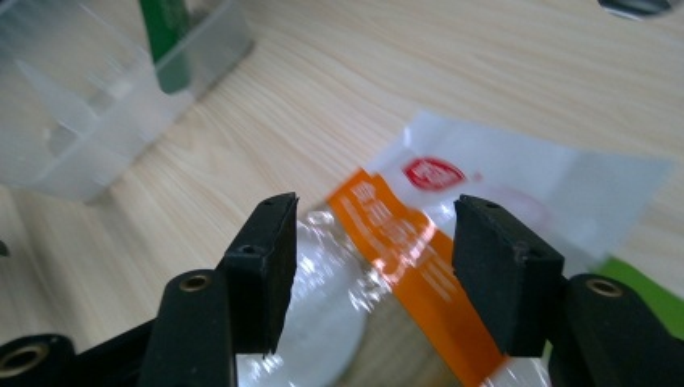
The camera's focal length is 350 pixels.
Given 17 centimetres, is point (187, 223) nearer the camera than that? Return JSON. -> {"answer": false}
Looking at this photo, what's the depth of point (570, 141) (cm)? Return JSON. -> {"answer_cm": 20.5}
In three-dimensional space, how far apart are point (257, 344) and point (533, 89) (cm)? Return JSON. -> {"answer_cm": 23.0}
